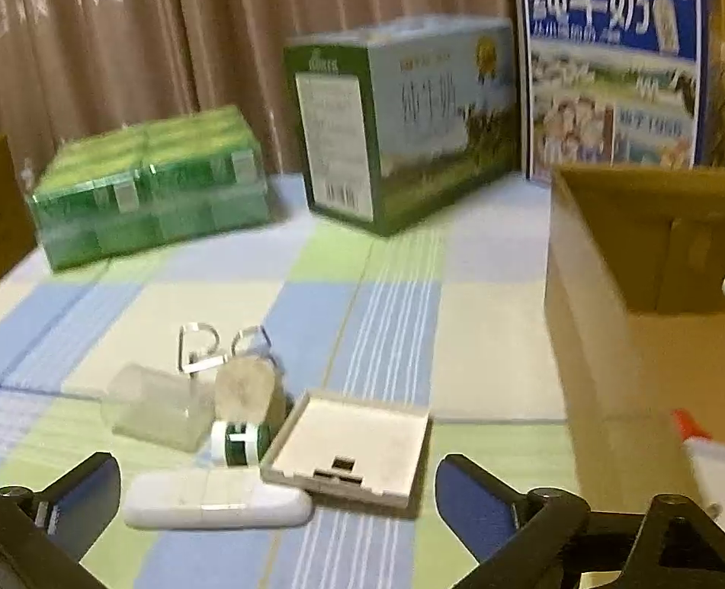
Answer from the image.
Prompt: Quick one: the green carton at pixel (402, 126) or the flat white case at pixel (349, 450), which is farther out from the camera?
Response: the green carton

Prompt: Estimate how far the green carton at pixel (402, 126) lies from the open cardboard box at pixel (662, 332) in the physical scene. I need it in centimeters.
Response: 31.6 cm

Prompt: For this image, determine the depth of the blue milk carton at pixel (616, 73). I need it in centimeters.
Response: 55.6 cm

Prompt: I want to know how far the surface at (299, 110) is from the camera. I need it in centimeters.
Response: 59.9 cm

Prompt: Quick one: depth of the green shrink-wrapped pack at pixel (151, 195) (centimeters)?
Response: 58.6 cm

Prompt: From the camera, how far is the green-and-white bottle at pixel (238, 443) (centimeters)?
Response: 33.1 cm

Prompt: Compared with the surface at (176, 65), is the open cardboard box at pixel (662, 332) closer to the camera? Return a boolean.
Response: true

Prompt: What's farther from the viewpoint: the surface at (509, 281) or the surface at (124, 124)?
Response: the surface at (124, 124)

